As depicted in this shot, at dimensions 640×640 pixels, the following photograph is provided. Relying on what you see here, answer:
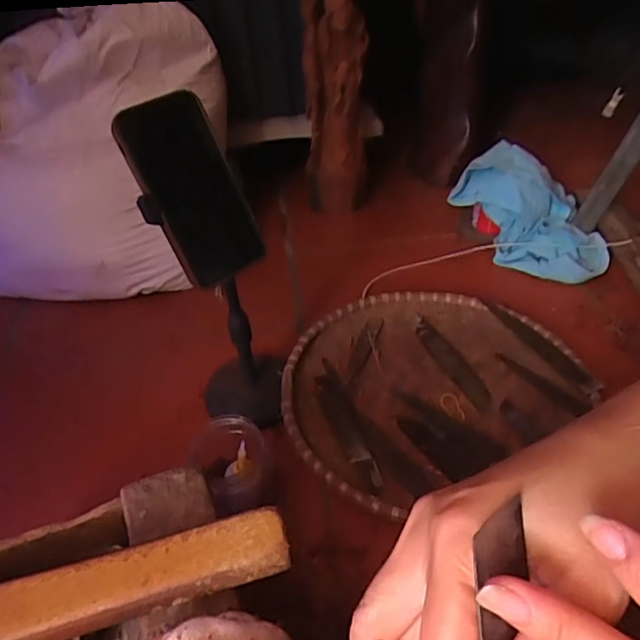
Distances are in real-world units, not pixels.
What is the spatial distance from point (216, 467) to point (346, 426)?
0.143 m

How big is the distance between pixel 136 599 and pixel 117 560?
2.7cm

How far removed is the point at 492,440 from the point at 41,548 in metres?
0.419

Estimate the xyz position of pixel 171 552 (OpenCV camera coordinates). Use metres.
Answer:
(-0.090, 0.142, 0.331)

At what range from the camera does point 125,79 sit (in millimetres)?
798

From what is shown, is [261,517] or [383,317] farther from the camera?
[383,317]

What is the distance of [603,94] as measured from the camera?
51.42 inches

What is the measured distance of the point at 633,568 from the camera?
15.4 cm

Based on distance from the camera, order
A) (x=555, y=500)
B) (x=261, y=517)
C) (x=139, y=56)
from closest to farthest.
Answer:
(x=555, y=500)
(x=261, y=517)
(x=139, y=56)

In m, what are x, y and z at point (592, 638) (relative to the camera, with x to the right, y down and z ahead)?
(0.077, 0.090, 0.154)

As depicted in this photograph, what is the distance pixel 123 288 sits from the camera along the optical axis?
0.797m

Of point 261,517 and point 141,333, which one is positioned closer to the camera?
point 261,517

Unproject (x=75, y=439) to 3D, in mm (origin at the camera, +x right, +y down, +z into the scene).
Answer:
(-296, 145, 661)

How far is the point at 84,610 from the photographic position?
0.318 m

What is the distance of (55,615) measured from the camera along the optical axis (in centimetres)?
31.8

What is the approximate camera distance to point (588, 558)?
17.4 centimetres

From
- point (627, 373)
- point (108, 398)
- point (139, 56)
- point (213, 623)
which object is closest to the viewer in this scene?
point (213, 623)

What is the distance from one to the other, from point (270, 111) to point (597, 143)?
0.607 m

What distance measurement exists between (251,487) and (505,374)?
1.121 feet

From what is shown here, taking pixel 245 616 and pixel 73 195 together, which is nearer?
pixel 245 616

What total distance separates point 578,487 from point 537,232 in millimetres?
673

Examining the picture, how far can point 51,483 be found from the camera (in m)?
0.600

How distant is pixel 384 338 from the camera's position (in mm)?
699
